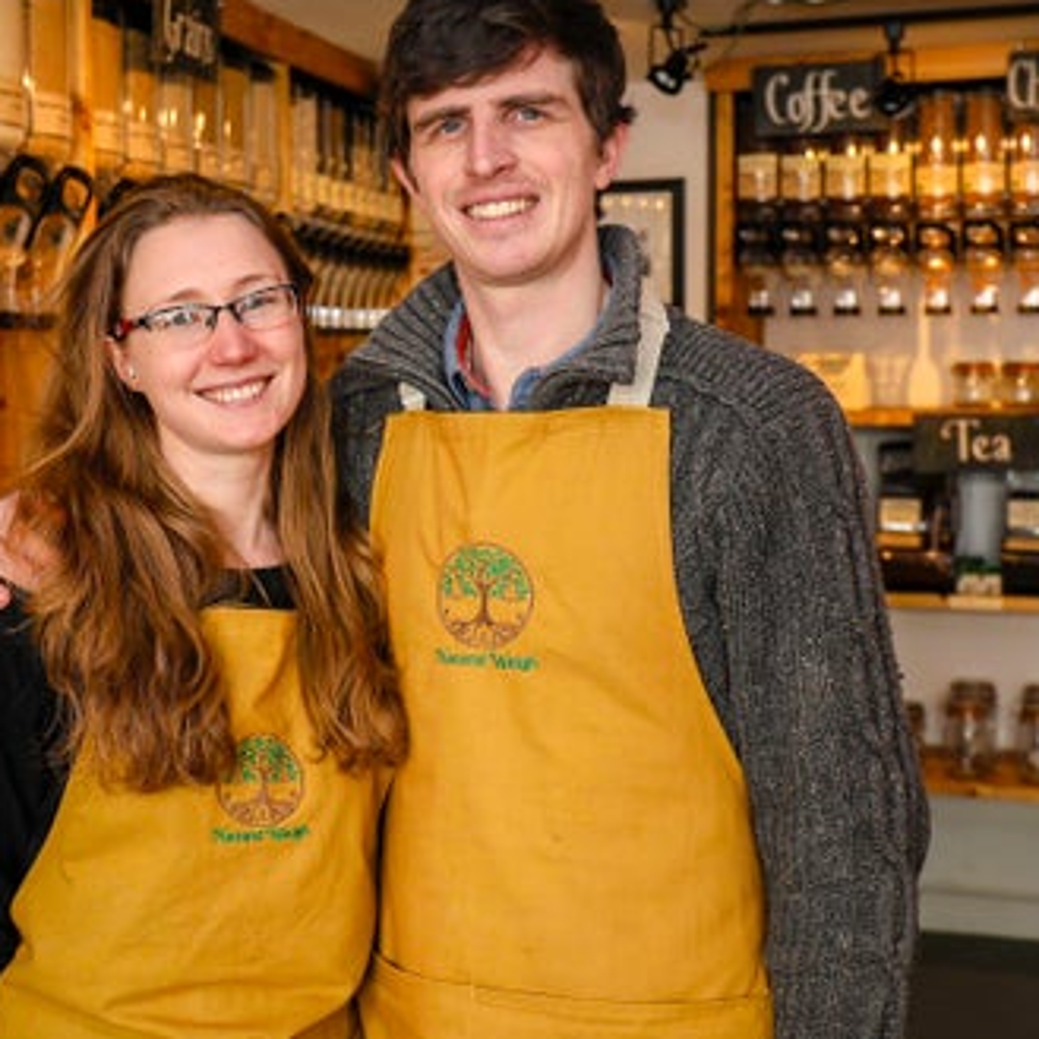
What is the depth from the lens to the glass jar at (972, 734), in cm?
506.8
